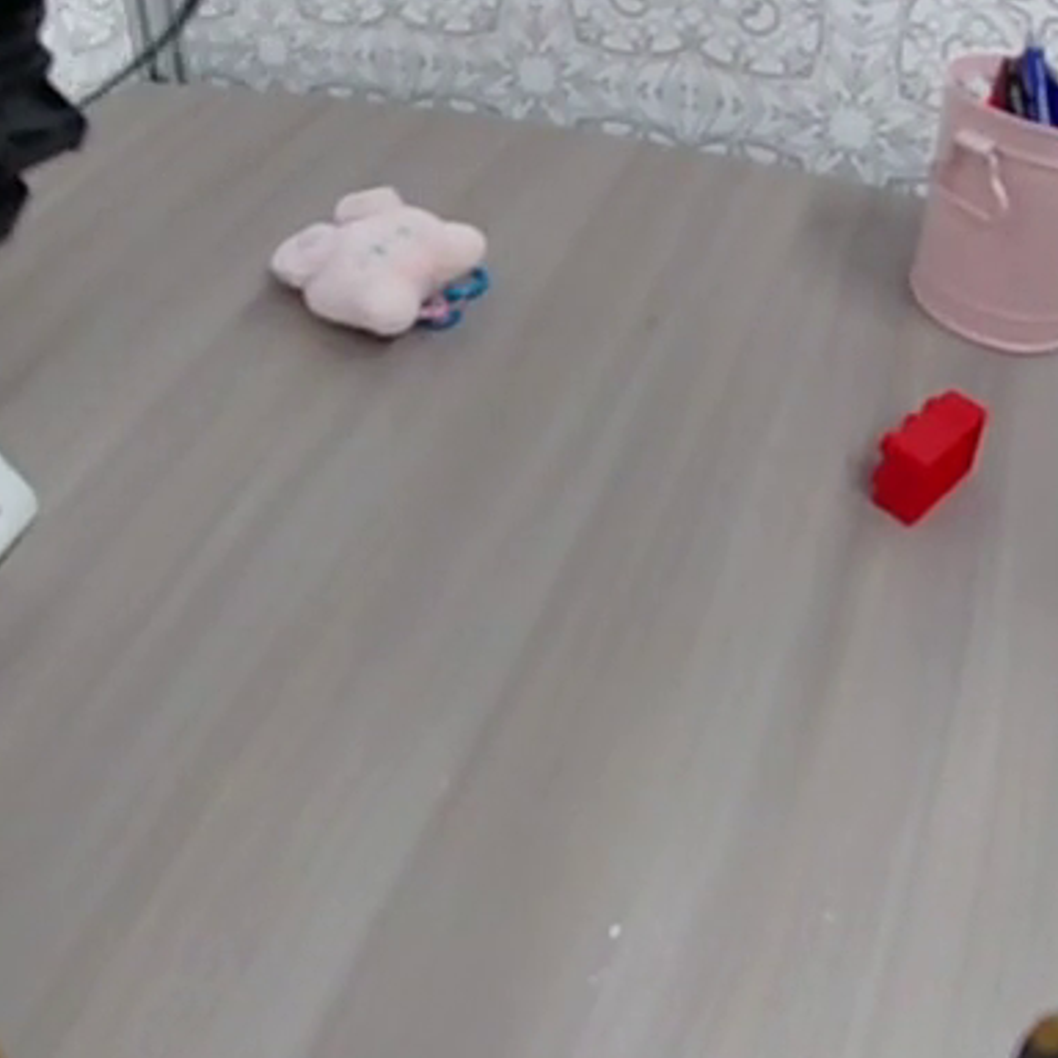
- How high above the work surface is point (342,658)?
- 0.0 cm
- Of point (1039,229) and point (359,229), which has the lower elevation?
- point (359,229)
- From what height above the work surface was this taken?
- 30.2 cm
